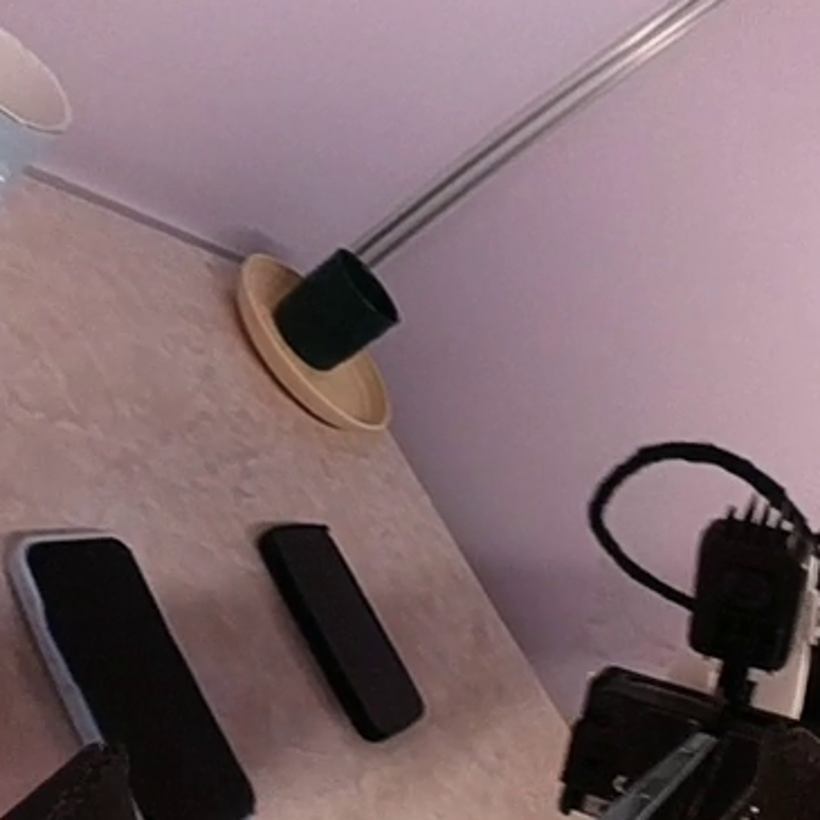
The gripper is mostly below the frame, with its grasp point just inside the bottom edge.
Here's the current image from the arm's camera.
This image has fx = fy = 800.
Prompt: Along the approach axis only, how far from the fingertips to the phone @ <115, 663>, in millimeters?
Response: 166 millimeters

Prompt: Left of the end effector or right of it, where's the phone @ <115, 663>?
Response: left

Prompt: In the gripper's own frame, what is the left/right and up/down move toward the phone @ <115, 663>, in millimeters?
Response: 138 millimeters left / 153 millimeters down

